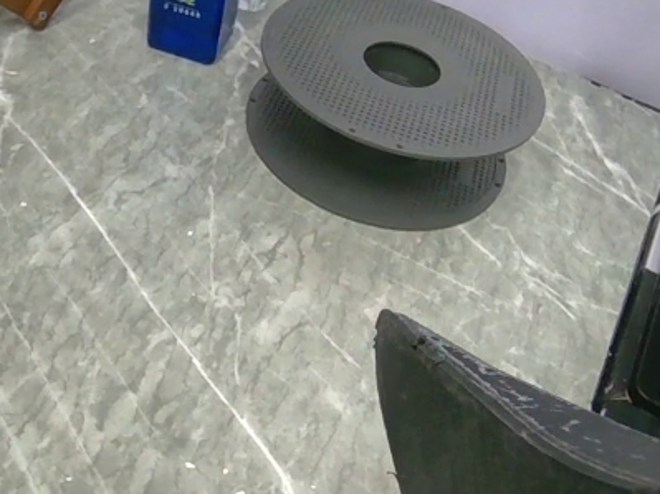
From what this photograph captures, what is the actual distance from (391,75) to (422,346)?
17.38 inches

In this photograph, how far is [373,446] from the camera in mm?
381

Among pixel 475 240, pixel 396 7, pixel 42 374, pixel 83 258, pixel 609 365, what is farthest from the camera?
pixel 396 7

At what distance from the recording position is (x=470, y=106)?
1.625 feet

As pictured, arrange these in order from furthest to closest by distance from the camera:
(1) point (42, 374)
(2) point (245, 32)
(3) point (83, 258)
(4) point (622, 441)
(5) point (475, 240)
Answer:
(2) point (245, 32), (5) point (475, 240), (3) point (83, 258), (1) point (42, 374), (4) point (622, 441)

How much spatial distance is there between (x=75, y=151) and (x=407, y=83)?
0.808 ft

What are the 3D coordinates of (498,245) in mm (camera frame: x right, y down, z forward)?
(111, -1, 511)

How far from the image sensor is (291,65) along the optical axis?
0.48m

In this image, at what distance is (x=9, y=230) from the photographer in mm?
409

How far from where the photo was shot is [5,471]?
316 millimetres

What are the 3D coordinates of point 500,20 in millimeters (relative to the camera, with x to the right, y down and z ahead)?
(165, -225, 748)

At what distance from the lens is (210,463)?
0.35 m

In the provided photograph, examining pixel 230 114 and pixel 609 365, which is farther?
pixel 230 114

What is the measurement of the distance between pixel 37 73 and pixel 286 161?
0.665 feet

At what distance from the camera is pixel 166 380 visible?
0.37 metres

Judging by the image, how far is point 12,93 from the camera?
49.0 centimetres

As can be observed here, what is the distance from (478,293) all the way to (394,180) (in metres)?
0.10

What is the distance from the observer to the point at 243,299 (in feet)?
1.38

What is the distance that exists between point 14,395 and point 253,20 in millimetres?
408

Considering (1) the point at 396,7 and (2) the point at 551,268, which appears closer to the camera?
(2) the point at 551,268

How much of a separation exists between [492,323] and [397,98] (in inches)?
6.09

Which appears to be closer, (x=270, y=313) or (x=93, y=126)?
(x=270, y=313)

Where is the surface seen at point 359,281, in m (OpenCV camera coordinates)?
(0.017, 0.021, 0.455)
